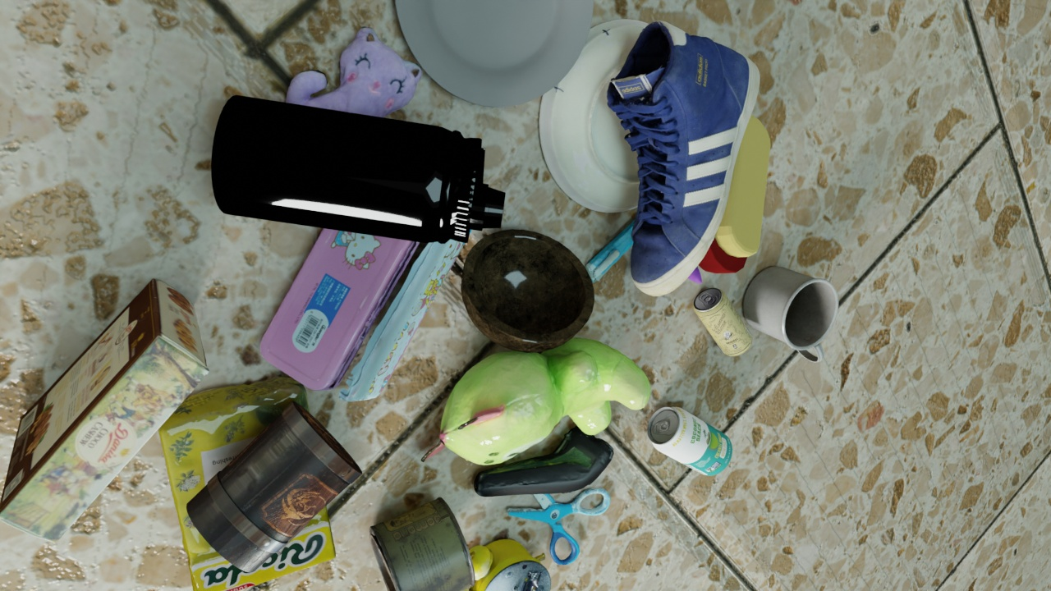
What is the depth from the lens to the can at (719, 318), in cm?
84.6
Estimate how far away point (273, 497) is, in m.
0.56
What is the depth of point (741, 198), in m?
0.73
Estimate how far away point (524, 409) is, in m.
0.66
